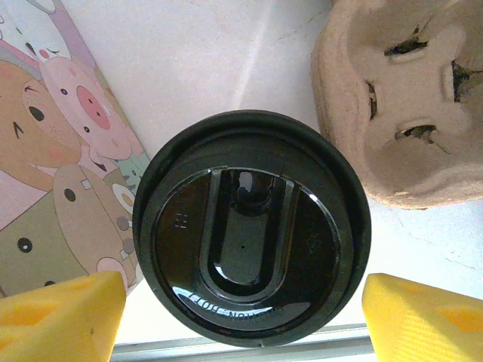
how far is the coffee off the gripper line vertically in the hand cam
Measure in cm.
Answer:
up 1.5 cm
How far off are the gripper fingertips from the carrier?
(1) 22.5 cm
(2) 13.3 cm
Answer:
2
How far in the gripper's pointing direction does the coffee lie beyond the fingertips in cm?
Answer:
0.7 cm
